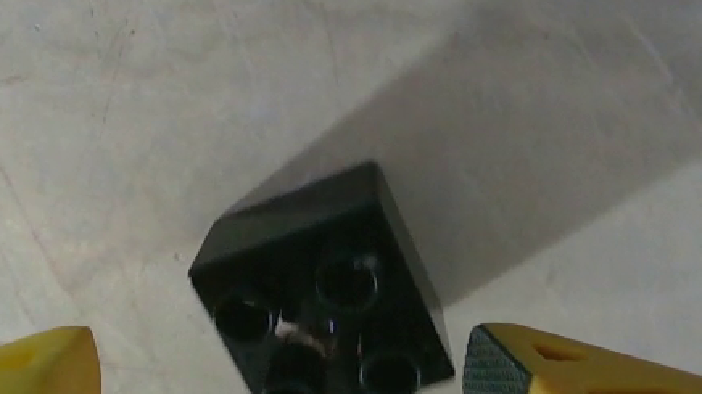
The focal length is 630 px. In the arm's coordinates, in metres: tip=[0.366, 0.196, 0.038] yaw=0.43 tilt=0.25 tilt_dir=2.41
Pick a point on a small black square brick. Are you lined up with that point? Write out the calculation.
Small black square brick: pixel (309, 282)
Where the gripper would land: (284, 350)
Gap right in the picture ≈ 0.004 m
Gap up in the picture ≈ 0.011 m
Picture right, in the arm's axes = (cos(yaw), sin(yaw)) = (cos(0.43), sin(0.43)) = (0.909, 0.417)
Picture up, in the arm's axes = (-sin(yaw), cos(yaw)) = (-0.417, 0.909)
Move = gap right * picture right + gap up * picture up = 0.004 * (0.909, 0.417) + 0.011 * (-0.417, 0.909) = (-0.001, 0.012) m
Target = tip + move = (0.366, 0.196) + (-0.001, 0.012) = (0.365, 0.208) m
Distance to move = sqrt((-0.001)^2 + 0.012^2) = 0.012 m
Lined up (within 0.02 m)? 0.012 < 0.02, so yes
